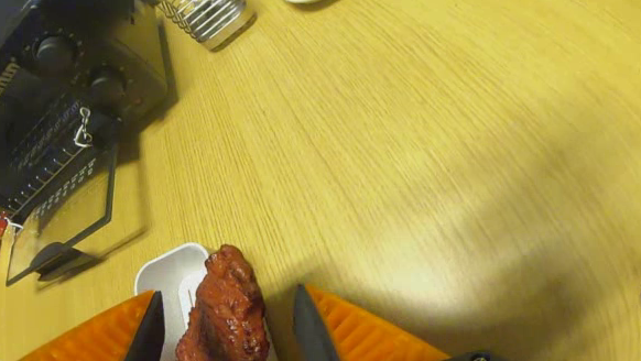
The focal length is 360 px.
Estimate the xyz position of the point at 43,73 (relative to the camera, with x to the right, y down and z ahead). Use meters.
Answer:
(-0.252, -0.113, 0.240)

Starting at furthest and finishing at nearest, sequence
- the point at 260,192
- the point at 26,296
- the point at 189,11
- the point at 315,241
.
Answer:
the point at 26,296 > the point at 189,11 > the point at 260,192 > the point at 315,241

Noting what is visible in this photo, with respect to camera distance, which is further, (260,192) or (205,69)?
(205,69)

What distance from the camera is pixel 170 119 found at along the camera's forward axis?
0.339 meters

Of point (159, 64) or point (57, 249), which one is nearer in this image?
point (57, 249)

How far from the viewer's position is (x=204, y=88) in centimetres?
32.9

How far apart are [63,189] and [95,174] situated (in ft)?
0.231

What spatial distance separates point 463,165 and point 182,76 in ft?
1.043

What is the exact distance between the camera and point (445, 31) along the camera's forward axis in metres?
0.221

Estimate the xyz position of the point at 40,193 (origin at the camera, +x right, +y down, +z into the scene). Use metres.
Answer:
(-0.346, 0.027, 0.343)

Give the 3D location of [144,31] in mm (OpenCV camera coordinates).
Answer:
(-206, -209, 358)

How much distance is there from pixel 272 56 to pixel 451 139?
0.604 feet

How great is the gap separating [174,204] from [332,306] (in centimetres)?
20.0

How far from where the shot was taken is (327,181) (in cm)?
22.3

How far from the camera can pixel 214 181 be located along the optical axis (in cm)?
27.0

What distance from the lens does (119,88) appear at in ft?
0.937

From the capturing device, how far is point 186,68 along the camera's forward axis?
0.363m

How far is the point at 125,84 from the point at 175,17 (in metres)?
0.099

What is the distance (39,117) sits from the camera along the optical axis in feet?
1.301

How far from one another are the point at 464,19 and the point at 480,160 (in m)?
0.120

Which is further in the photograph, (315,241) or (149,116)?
(149,116)

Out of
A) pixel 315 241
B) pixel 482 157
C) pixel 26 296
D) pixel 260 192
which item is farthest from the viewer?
pixel 26 296

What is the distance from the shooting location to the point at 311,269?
0.203 metres
